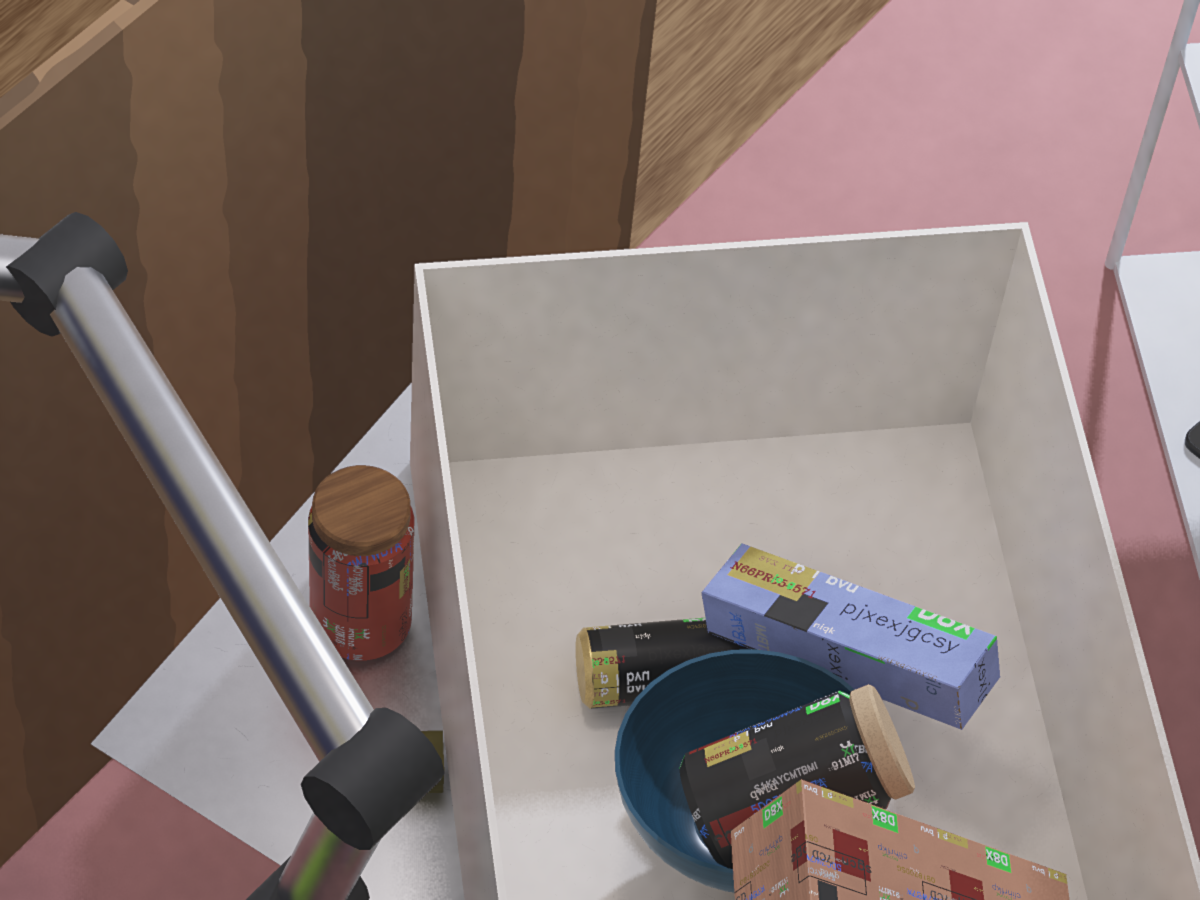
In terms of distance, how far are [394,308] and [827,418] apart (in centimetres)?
76.9

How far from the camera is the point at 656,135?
3.470 metres

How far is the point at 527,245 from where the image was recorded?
3131 mm

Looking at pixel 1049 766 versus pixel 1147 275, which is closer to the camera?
pixel 1049 766

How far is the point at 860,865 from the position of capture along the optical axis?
6.029 ft

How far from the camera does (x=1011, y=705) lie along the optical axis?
7.123 ft

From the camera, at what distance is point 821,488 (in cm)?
226.3

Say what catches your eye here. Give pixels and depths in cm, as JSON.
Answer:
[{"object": "box", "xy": [853, 634], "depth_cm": 205.4}]

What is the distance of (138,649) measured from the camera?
2.907 metres

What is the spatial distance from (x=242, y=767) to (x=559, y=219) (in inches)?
45.24

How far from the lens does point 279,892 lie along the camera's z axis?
6.274ft

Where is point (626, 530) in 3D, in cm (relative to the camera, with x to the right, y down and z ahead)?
(1.8, 5.5, 223.3)

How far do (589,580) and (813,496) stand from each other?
172 millimetres

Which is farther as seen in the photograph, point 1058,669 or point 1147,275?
point 1147,275

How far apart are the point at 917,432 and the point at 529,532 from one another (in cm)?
28.7

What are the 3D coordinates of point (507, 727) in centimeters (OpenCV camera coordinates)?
(-6.0, 18.1, 213.8)

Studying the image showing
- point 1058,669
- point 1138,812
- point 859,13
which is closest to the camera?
point 1138,812

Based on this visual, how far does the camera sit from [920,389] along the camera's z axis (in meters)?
2.261
